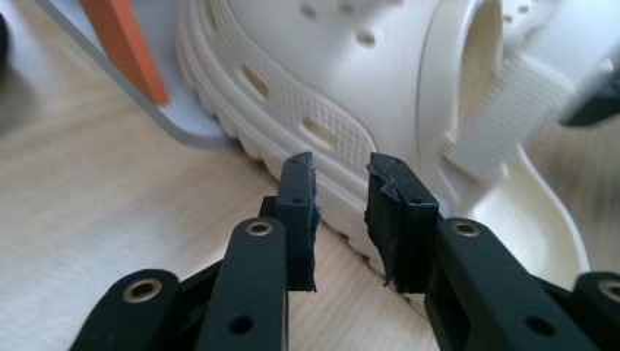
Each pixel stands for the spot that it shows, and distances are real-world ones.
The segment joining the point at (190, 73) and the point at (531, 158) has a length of 11 in.
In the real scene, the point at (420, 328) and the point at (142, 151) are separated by 7 in, point to point.
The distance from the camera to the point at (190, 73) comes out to 6 in.
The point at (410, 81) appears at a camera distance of 5 in.
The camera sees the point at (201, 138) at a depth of 6 in.
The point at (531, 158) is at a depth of 11 in.
